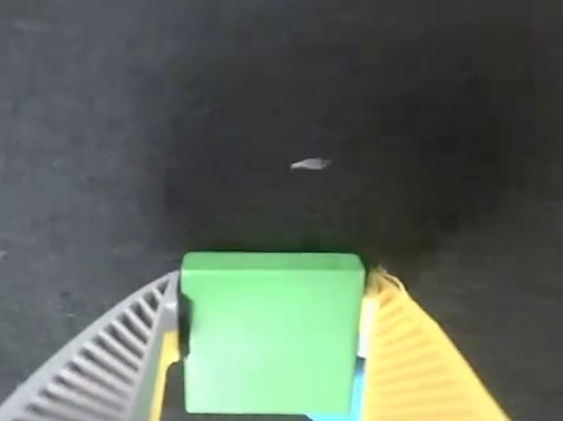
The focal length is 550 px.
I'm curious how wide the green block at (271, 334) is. Approximately 3.4cm.
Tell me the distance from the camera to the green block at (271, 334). 11.4cm or so.
